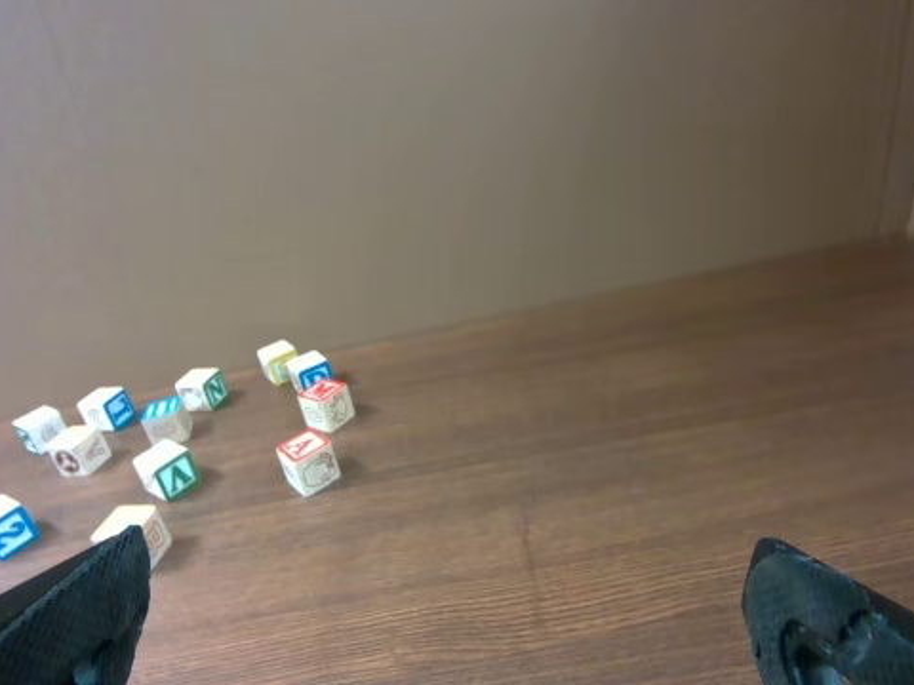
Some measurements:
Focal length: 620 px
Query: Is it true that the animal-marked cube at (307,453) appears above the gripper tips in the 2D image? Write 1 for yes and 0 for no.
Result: 1
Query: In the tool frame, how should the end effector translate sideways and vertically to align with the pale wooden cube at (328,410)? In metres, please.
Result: 0.098 to the left, 0.184 down
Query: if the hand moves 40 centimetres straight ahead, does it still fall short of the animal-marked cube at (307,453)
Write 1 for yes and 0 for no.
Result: 0
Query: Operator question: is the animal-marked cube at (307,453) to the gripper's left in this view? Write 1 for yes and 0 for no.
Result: 1
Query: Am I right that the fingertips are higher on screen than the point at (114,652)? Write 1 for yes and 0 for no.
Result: 1
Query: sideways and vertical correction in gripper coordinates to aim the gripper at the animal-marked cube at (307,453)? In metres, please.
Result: 0.097 to the left, 0.174 down
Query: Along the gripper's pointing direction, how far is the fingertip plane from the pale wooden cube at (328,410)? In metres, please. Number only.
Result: 0.354
